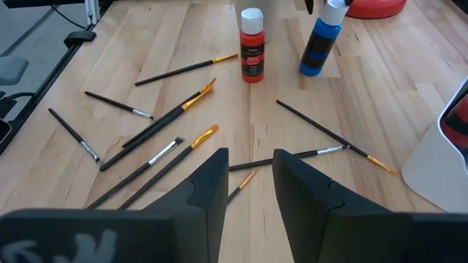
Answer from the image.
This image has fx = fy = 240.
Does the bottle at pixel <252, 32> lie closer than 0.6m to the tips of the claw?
yes
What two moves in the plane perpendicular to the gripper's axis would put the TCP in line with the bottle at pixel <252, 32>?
0.015m right, 0.069m up
